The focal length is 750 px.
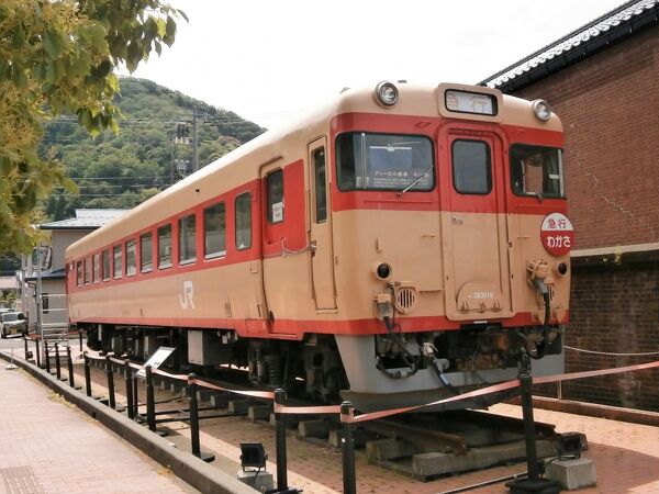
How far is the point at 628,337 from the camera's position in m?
8.82

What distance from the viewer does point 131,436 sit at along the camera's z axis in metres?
9.00

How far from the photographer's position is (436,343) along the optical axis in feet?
24.5

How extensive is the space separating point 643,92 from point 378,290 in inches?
267

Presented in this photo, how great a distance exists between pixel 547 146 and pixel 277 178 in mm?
2983

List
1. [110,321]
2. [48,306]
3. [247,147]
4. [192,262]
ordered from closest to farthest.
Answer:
[247,147] → [192,262] → [110,321] → [48,306]

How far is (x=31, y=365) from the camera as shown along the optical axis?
19721 millimetres

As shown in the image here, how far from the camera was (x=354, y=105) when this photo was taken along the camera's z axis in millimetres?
6999

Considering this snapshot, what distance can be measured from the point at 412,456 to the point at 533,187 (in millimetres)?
3119

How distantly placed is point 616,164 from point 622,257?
3581mm

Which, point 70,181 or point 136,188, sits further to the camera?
point 136,188

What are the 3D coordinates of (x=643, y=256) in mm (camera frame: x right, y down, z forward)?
(3525, 105, 8480)

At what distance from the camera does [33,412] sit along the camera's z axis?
12.0 m

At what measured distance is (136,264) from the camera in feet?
48.5

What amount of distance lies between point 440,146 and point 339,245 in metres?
1.48

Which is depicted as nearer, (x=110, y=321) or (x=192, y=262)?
(x=192, y=262)

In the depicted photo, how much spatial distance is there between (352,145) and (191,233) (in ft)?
16.6

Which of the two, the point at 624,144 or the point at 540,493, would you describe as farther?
the point at 624,144

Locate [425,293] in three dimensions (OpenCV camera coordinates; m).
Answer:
(0.90, 0.44, 7.01)

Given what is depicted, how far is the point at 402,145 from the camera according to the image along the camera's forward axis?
23.7 ft

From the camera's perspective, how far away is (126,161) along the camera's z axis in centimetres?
6424

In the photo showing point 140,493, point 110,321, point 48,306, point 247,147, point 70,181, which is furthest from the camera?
point 48,306

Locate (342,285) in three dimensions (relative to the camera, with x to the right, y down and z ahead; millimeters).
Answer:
(115, 355, 6826)
